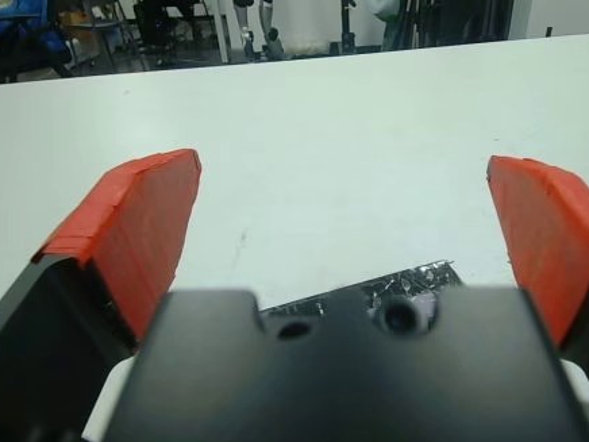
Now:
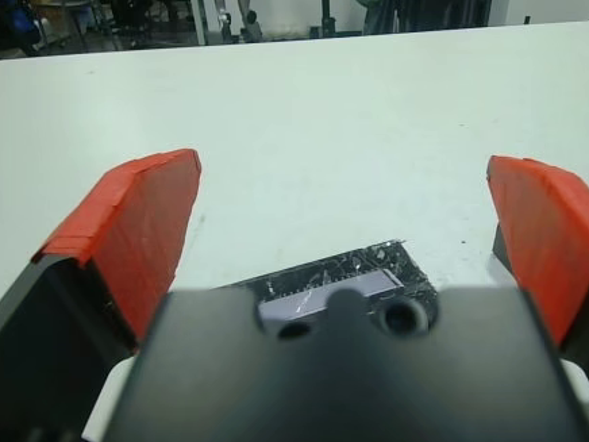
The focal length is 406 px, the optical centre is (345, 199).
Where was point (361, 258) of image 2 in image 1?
[410, 280]
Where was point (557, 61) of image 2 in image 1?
[588, 73]
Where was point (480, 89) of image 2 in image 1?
[511, 104]
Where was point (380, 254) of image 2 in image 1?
[429, 276]
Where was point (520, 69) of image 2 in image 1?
[551, 82]
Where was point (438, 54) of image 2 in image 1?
[466, 69]
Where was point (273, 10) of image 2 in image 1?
[294, 26]
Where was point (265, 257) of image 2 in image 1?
[307, 277]
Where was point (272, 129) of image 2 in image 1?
[305, 146]
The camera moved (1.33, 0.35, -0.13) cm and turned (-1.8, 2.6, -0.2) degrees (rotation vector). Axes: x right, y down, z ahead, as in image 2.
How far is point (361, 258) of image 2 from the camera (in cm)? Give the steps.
Same point in image 1: (410, 280)
Lens distortion: small
With the camera's turn undone = (410, 280) rotated by (1.8, -2.6, 0.2) degrees = (391, 267)
Shift in x = 391 − 361 = 30 px
Pixels from centre = 391 − 345 = 46 px
Depth = (focal length × move right − pixels from centre × move ahead) / shift = (406 × 1.33 − 46 × (-0.13)) / 30 = (539.98 − (-5.98)) / 30 = 545.96 / 30 = 18.2 cm
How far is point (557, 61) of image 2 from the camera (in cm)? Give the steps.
Same point in image 1: (588, 73)
Lens distortion: small
With the camera's turn undone = (588, 73) rotated by (1.8, -2.6, 0.2) degrees = (566, 63)
Shift in x = 566 − 557 = 9 px, too small to triangulate
Depth by eye ≈ 54.6 cm
